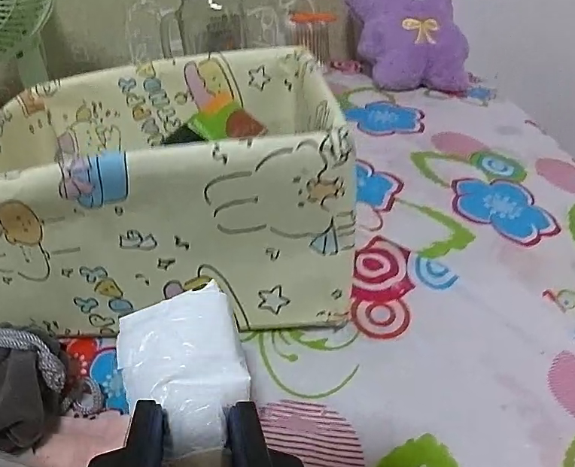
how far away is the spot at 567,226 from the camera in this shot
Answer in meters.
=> 0.287 meters.
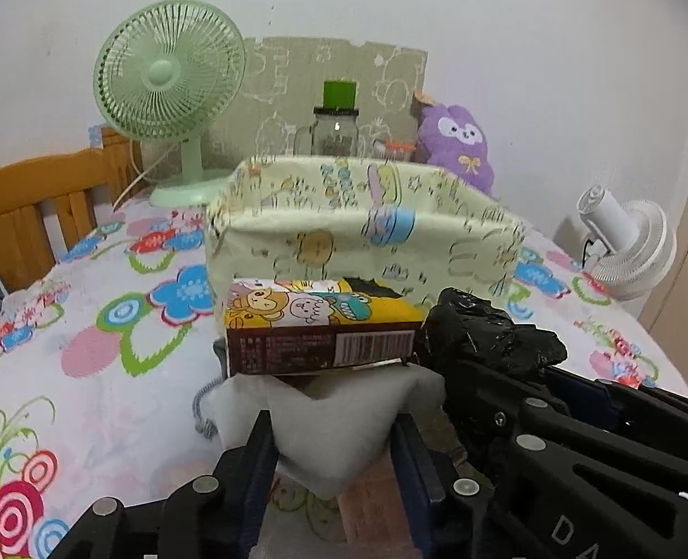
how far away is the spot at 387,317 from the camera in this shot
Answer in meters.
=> 0.124 meters.
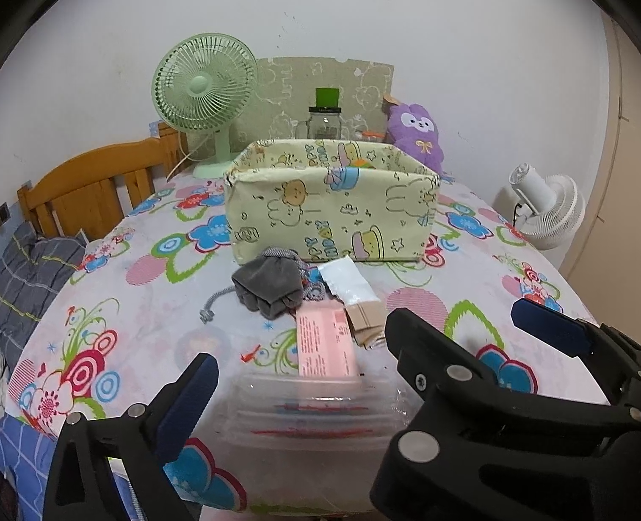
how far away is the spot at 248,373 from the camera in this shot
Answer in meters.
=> 0.161 meters.
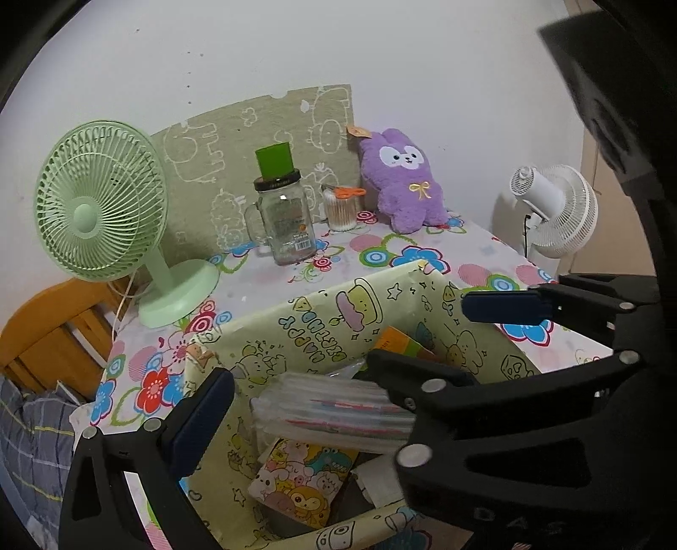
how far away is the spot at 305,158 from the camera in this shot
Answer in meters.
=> 0.456 meters.
